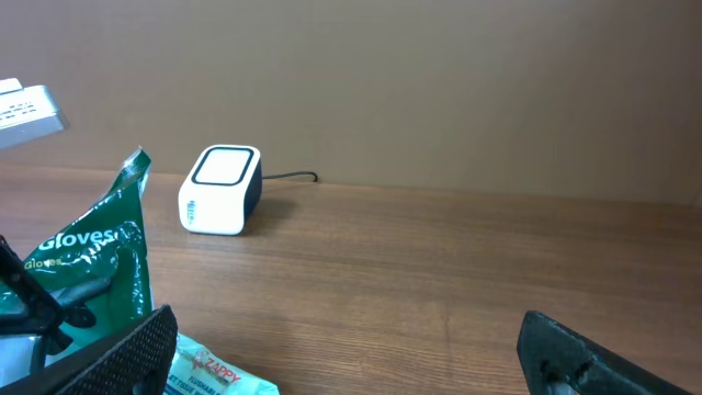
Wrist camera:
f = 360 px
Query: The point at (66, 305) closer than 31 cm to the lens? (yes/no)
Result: Yes
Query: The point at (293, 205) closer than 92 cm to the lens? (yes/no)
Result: Yes
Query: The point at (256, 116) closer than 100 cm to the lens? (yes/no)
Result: Yes
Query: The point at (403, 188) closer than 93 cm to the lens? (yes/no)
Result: Yes
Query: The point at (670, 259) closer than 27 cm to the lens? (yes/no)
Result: No
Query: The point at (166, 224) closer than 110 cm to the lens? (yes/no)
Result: Yes
